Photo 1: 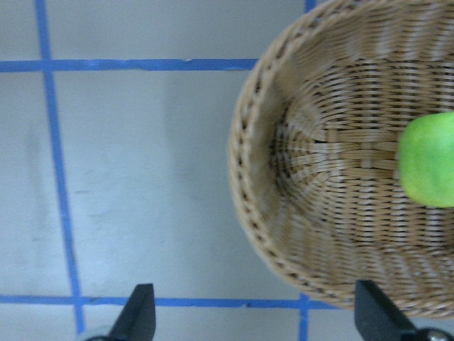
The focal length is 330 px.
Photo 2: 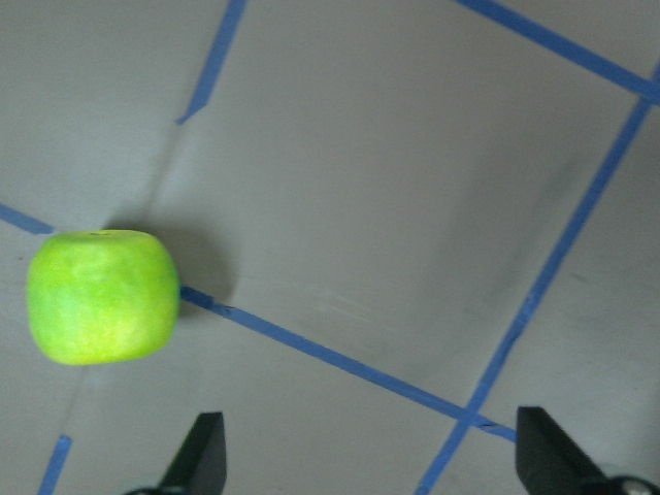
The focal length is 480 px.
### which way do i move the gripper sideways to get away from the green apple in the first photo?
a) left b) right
a

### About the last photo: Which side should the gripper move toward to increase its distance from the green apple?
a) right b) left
a

